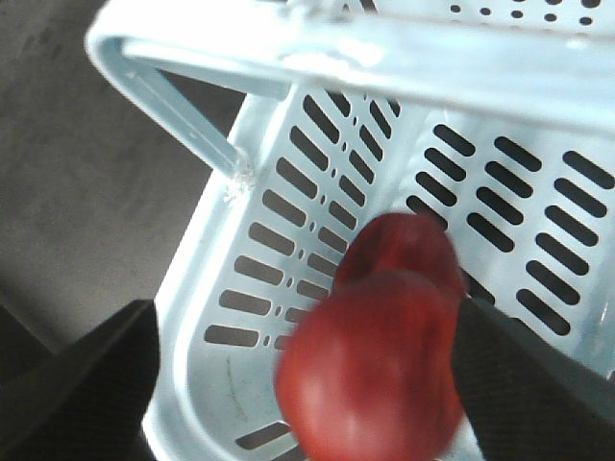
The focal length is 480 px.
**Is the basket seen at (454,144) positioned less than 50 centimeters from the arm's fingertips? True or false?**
true

